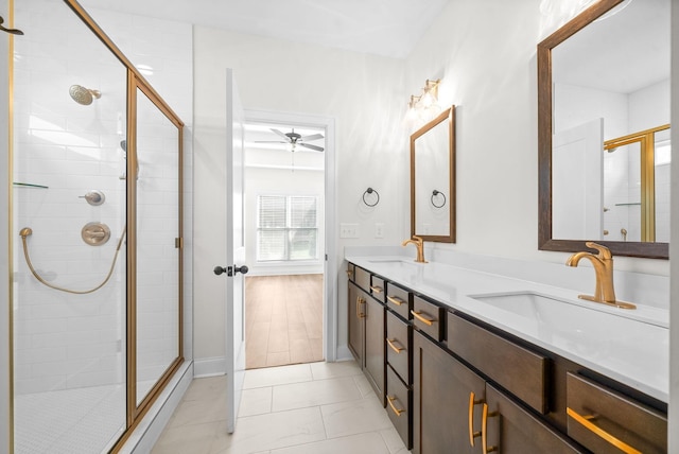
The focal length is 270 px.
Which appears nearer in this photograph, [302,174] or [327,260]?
[327,260]

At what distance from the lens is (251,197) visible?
232 inches

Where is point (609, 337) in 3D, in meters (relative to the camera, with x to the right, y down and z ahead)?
(0.68, 0.28, 0.67)

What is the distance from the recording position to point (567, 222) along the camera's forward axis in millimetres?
1094

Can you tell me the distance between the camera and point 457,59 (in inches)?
68.2

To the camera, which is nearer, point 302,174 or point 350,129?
point 350,129

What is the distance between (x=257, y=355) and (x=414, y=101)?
2.51 m

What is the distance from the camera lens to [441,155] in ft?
6.19

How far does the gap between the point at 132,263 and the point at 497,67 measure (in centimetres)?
223

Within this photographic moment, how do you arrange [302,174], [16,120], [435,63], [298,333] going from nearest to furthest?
[16,120], [435,63], [298,333], [302,174]

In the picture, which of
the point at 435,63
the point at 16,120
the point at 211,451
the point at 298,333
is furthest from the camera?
the point at 298,333

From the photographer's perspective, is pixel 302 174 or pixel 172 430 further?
pixel 302 174

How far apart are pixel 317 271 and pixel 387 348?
490cm

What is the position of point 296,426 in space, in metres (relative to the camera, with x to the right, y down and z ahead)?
(-0.24, 1.11, 1.49)

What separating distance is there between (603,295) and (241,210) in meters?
1.92

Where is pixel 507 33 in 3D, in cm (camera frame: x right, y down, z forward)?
(85, -98, 136)

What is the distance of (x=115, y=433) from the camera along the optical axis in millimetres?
1257

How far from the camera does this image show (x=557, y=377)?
0.58m

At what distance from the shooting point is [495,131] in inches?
56.7

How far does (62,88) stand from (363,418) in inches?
89.0

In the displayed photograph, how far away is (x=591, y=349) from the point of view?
0.55m

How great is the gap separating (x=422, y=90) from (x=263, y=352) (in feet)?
8.44

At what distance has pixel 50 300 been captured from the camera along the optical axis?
46.1 inches
